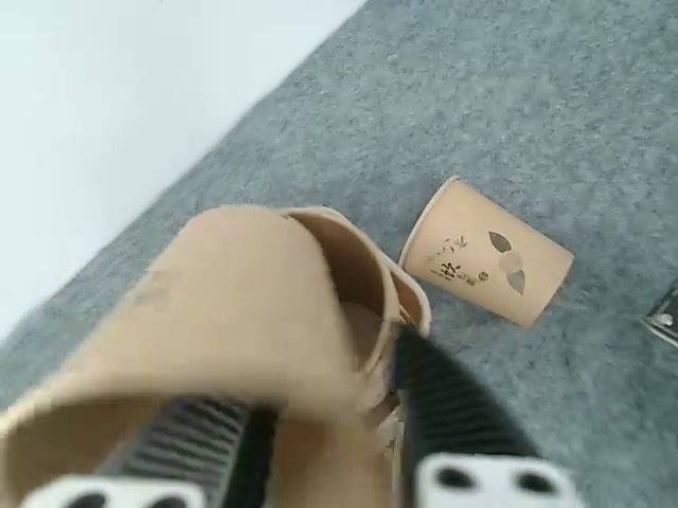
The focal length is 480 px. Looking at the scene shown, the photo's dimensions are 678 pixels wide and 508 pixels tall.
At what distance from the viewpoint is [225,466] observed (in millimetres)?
81

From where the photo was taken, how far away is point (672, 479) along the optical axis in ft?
0.82

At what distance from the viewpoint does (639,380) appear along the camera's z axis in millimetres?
265

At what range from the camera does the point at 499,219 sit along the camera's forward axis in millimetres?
243

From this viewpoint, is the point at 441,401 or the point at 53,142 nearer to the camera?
the point at 441,401

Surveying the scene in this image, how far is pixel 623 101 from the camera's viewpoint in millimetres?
307

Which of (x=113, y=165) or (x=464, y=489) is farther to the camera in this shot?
(x=113, y=165)

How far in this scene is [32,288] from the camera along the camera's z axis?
1.080 ft

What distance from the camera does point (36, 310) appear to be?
325 millimetres

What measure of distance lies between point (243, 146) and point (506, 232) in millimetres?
188

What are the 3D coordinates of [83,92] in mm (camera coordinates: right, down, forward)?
(-178, -116, 350)

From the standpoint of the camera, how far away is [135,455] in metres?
0.08

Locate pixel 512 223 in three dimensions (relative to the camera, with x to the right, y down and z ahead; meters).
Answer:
(0.093, -0.015, 0.244)

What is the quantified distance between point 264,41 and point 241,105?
54mm

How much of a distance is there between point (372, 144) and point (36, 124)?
0.24m

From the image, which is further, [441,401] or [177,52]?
[177,52]

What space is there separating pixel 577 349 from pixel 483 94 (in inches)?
6.78

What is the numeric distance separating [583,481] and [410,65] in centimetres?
27.6

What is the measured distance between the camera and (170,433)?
0.285 ft

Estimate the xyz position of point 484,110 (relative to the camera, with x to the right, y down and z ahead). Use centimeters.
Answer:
(10.3, -9.4, 31.9)

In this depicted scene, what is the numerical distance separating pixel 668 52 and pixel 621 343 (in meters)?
0.20
